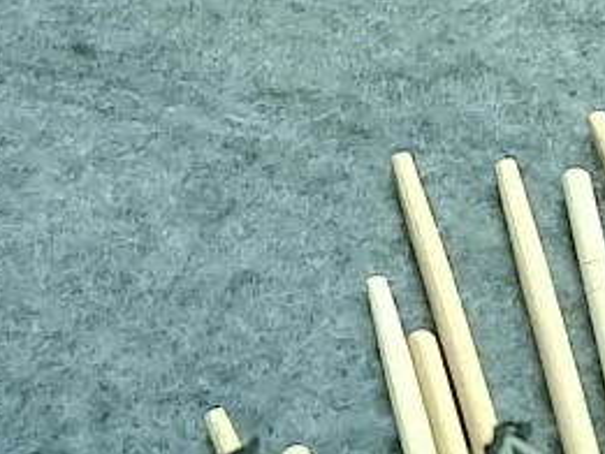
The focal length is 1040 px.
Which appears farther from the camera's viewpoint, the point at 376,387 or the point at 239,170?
the point at 239,170

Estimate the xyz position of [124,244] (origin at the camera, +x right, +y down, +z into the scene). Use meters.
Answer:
(-0.035, 0.004, 0.207)

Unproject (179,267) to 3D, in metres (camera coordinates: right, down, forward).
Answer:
(-0.024, 0.008, 0.203)

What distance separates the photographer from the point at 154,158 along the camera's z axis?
21.5 cm

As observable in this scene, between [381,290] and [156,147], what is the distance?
0.187ft

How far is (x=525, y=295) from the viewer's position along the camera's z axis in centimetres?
19.2

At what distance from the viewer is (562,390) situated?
0.181 metres

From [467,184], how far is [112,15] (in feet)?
0.285

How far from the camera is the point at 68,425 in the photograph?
7.51 inches

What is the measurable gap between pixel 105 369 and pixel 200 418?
0.021 metres

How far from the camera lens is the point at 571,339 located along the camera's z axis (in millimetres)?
189

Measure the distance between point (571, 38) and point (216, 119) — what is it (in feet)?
0.245

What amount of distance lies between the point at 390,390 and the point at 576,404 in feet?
0.107

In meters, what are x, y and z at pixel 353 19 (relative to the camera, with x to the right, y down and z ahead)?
(0.011, -0.044, 0.226)

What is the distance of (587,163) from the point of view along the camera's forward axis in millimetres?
204

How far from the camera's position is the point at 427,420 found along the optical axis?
0.603ft

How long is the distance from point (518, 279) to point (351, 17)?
69mm

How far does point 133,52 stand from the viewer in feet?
0.746

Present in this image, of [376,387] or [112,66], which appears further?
[112,66]

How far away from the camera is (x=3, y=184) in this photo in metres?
0.216
